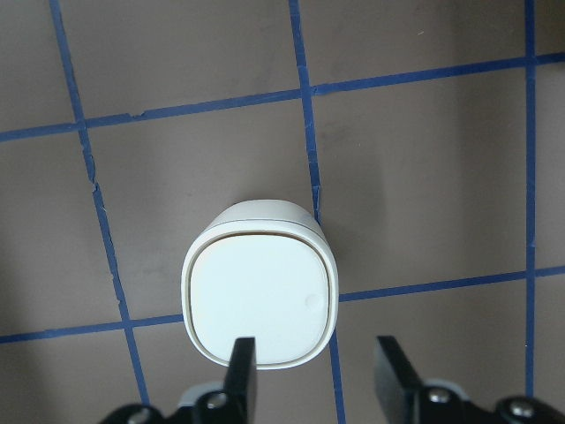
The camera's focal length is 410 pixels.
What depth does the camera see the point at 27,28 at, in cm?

41.3 cm

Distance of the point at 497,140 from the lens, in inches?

17.4 in

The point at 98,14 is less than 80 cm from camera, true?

yes

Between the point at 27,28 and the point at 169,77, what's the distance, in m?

0.149 m

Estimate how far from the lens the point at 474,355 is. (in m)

0.500 m

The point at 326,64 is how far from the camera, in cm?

42.4 cm

